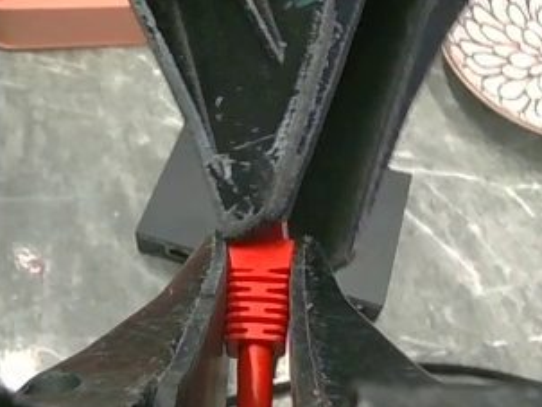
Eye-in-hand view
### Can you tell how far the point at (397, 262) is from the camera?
~46.8 cm

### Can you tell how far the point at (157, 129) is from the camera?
~50.9 cm

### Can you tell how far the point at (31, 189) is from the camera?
~47.7 cm

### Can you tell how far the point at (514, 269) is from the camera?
~47.3 cm

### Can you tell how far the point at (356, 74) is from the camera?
~15.3 cm

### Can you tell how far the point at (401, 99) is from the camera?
~15.5 cm

